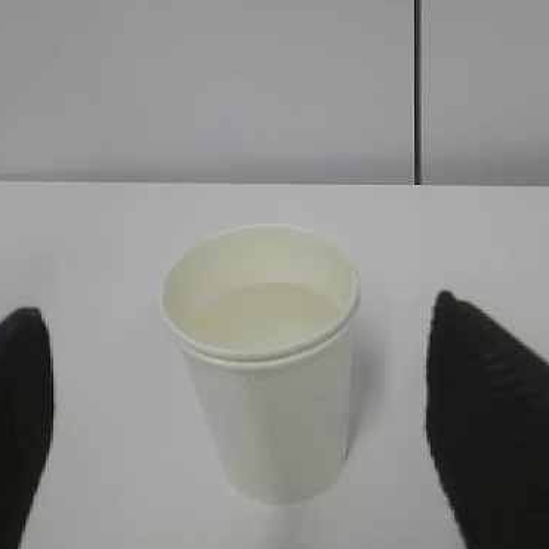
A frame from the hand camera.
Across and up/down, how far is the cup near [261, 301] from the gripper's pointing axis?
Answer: right 1.2 centimetres and down 8.8 centimetres
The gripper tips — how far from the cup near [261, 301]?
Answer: 17.5 centimetres
